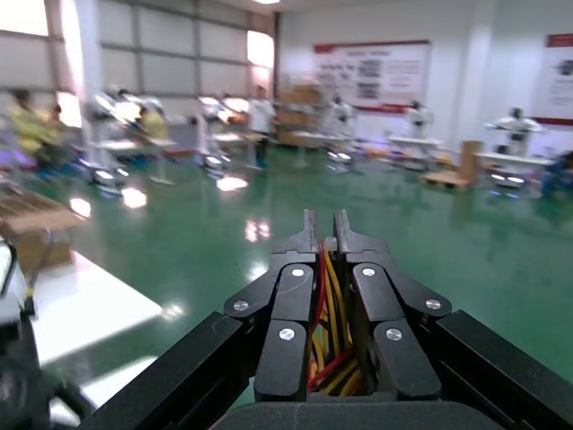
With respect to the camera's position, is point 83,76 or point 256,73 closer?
point 83,76

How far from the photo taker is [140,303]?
1601 millimetres

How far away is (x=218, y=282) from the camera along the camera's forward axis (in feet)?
10.416

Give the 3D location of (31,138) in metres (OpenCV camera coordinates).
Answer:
(-4.359, -1.310, 6.808)

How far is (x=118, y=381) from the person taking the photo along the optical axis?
117.6 centimetres

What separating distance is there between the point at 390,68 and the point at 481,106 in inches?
80.59

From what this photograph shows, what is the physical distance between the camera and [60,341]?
134.5 cm

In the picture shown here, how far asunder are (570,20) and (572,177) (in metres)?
2.709

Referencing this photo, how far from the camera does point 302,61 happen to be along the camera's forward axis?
371.85 inches

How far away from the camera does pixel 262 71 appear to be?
1032.6 cm

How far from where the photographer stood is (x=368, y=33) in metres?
8.486

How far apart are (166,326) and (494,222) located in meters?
4.334

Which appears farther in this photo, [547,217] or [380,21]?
[380,21]

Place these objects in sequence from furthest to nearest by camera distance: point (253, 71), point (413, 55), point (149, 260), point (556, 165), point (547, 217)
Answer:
point (253, 71) > point (413, 55) > point (556, 165) > point (547, 217) > point (149, 260)

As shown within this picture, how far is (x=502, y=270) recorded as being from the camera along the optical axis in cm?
365.7

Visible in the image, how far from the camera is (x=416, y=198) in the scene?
237.34 inches

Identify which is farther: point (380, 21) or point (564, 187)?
point (380, 21)

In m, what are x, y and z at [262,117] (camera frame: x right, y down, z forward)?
(-0.475, -1.969, 7.976)

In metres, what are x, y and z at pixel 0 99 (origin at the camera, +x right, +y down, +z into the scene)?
(-5.066, -2.038, 7.064)

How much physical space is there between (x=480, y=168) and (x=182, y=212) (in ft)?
17.459

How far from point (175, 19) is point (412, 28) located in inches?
200.15

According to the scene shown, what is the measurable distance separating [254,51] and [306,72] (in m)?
1.651

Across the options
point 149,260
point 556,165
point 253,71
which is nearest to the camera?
point 149,260
